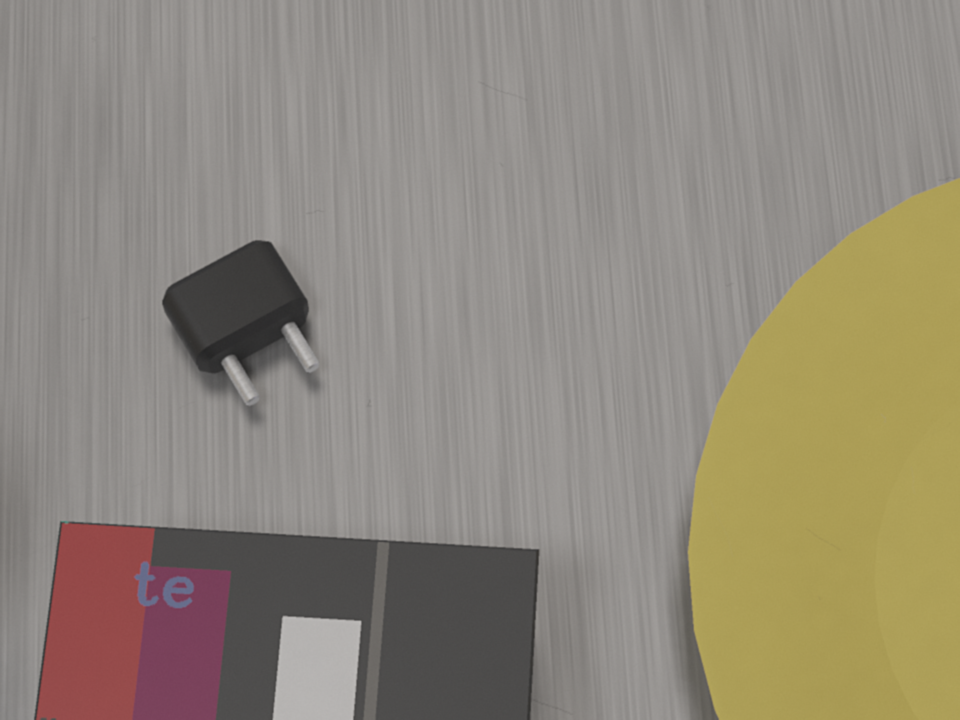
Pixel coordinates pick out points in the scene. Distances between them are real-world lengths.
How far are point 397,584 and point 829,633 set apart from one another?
12.9 centimetres

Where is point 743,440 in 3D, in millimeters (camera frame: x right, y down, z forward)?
(71, 22, 634)

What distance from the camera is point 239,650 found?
0.562 metres

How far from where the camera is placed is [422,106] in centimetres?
69.4

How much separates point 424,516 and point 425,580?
0.081 metres

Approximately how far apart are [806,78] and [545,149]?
0.265 ft

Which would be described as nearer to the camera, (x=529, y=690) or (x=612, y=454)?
(x=529, y=690)

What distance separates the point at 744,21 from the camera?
2.312 feet

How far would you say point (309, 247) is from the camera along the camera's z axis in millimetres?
678

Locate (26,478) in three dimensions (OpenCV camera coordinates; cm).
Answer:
(-12.5, 3.3, 65.3)

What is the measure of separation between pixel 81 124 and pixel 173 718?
0.689 ft

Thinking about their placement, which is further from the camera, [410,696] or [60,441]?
[60,441]

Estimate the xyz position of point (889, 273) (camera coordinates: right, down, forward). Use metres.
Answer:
(0.114, -0.024, 0.655)

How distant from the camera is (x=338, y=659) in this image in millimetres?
561

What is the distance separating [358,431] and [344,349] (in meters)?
0.025

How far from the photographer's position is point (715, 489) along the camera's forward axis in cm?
62.8

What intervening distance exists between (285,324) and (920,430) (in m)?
0.178

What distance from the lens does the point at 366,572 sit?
0.569 meters

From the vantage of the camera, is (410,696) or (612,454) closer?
(410,696)

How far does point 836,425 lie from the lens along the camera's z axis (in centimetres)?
64.6

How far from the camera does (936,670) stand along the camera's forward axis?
629mm
